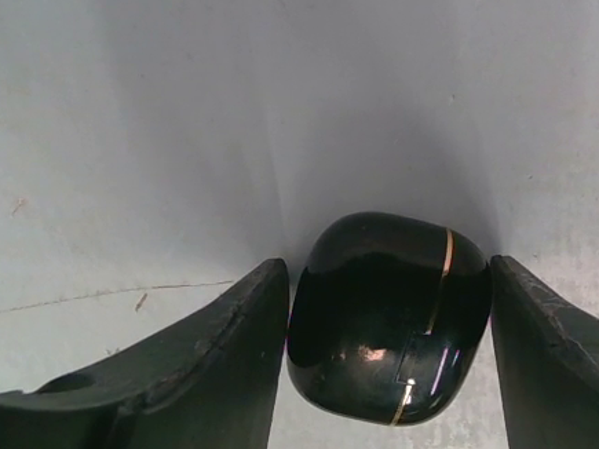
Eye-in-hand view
Point [40, 4] lies at roughly 13.5 cm from the camera.
Point [123, 116] lies at roughly 14.3 cm from the camera.
Point [36, 17] lies at roughly 13.7 cm from the camera.
Point [209, 135] lies at roughly 14.2 cm from the camera.
Point [588, 444] lies at roughly 6.9 cm from the camera.
Point [548, 106] lies at roughly 12.7 cm from the camera.
The z-distance from the camera to point [271, 124] is 13.9 cm.
The distance of point [123, 116] from point [271, 124] is about 3.4 cm.
